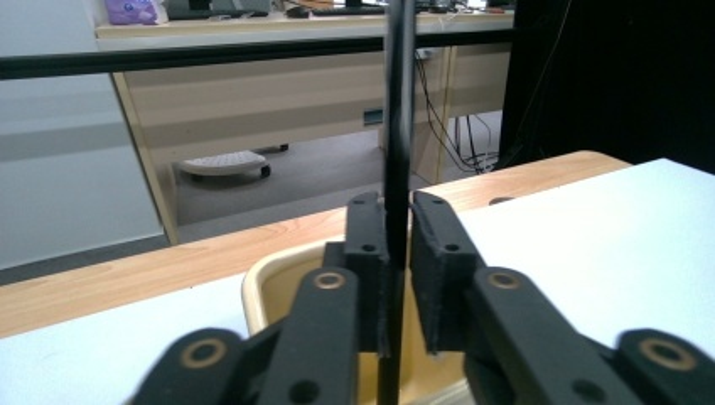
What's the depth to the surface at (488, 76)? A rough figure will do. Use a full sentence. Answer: The surface at (488, 76) appears at a camera distance of 1585mm.
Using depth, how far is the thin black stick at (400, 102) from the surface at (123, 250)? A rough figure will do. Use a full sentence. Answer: The actual distance between the thin black stick at (400, 102) and the surface at (123, 250) is close to 1452mm.
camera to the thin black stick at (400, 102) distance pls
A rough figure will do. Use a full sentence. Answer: The distance between the camera and the thin black stick at (400, 102) comes out to 92mm.
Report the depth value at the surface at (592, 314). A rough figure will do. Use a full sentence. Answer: Seen from the camera, the surface at (592, 314) lies at a depth of 258mm.
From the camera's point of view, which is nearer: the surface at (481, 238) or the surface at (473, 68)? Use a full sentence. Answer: In this photo, of the surface at (481, 238) and the surface at (473, 68), the one closer to the camera is the surface at (481, 238).
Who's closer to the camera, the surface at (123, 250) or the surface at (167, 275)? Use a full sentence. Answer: Out of the surface at (123, 250) and the surface at (167, 275), closest to the camera is the surface at (167, 275).
